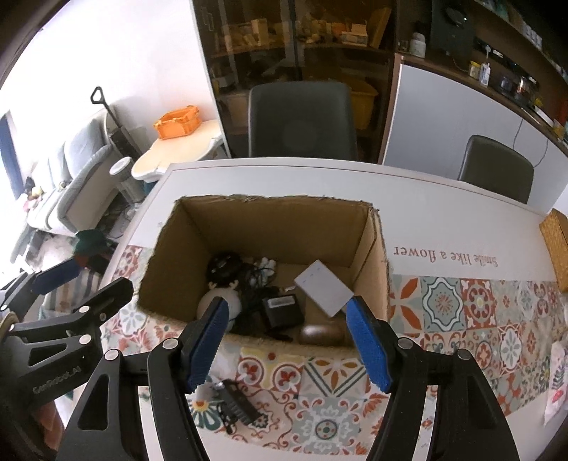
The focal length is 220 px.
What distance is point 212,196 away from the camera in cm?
24.1

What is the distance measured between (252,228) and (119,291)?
18.9cm

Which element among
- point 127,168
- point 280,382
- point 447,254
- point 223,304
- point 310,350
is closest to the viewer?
point 223,304

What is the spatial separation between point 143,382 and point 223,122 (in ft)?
3.985

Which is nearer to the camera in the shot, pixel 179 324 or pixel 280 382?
pixel 179 324

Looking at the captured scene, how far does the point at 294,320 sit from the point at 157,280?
17.9cm

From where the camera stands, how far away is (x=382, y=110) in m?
0.847

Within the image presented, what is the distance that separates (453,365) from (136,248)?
1.756 ft

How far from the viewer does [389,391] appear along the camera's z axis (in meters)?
0.059

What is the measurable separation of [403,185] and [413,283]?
0.248 meters

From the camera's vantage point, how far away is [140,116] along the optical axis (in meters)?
1.255

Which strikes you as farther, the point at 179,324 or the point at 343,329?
the point at 343,329

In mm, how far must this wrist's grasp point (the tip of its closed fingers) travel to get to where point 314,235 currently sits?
157

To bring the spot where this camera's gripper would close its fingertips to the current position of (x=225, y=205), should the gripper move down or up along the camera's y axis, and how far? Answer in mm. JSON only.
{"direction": "up", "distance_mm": 82}

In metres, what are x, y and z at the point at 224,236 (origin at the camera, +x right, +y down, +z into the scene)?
(-0.090, -0.011, 0.304)

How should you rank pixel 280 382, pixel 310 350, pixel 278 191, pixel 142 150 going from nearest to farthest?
pixel 310 350 → pixel 280 382 → pixel 278 191 → pixel 142 150

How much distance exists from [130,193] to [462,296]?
1.796 meters

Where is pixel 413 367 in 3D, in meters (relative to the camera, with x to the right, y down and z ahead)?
(0.045, 0.045, 0.060)

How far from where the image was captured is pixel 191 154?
1051 millimetres

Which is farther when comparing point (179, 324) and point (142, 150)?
point (142, 150)

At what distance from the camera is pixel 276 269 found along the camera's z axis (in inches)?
13.49

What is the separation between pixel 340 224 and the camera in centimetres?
24.9

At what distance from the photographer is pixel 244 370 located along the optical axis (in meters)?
0.269

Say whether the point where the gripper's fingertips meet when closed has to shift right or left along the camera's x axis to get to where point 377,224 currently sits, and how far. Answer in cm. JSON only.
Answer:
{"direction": "right", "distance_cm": 8.9}

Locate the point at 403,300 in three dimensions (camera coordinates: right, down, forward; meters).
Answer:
(0.183, 0.090, 0.304)

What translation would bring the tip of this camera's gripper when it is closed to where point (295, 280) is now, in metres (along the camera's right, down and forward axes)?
(0.010, 0.014, 0.175)

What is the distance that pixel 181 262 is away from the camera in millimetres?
259
